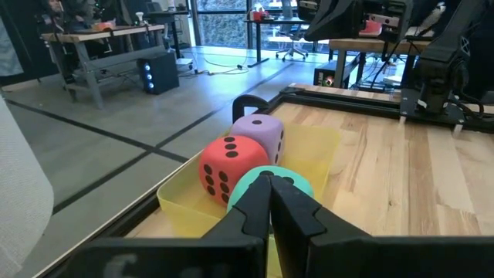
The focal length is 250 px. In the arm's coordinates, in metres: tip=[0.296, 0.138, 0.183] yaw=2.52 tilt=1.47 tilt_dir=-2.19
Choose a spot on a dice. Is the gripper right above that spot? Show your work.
Dice: at (259, 127)
Where the gripper would land: below the image
Error right in the image ≈ 0.003 m
Error up in the image ≈ 0.291 m
Image right, in the arm's axes = (cos(yaw), sin(yaw)) = (cos(2.52), sin(2.52)) = (-0.813, 0.582)
Image up, in the arm's axes = (-sin(yaw), cos(yaw)) = (-0.582, -0.813)
Move = error right × image right + error up × image up = 0.003 × (-0.813, 0.582) + 0.291 × (-0.582, -0.813) = (-0.172, -0.235) m
New position = tip + move = (0.296, 0.138) + (-0.172, -0.235) = (0.124, -0.097) m
Distance to move = √((-0.172)² + (-0.235)²) = 0.291 m
Lined up (within 0.02 m)? 0.291 ≥ 0.02, so no
